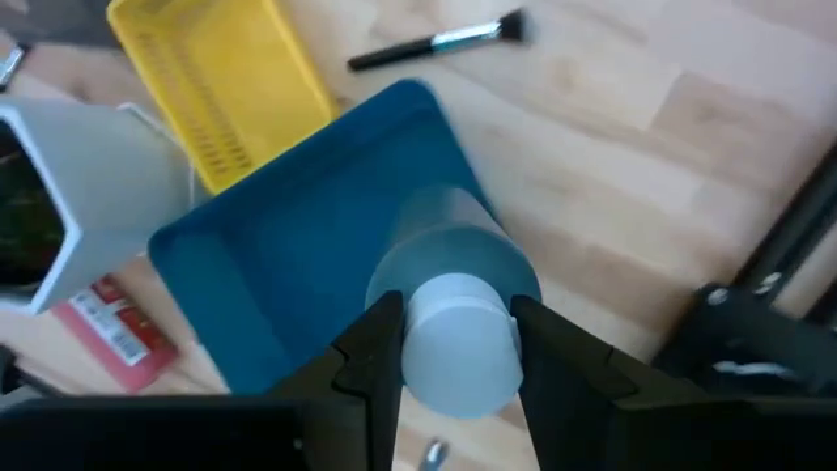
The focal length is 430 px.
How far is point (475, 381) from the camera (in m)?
0.087
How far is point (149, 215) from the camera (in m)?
0.308
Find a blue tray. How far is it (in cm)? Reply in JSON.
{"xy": [266, 259], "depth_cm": 38.4}
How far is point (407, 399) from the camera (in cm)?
38.8
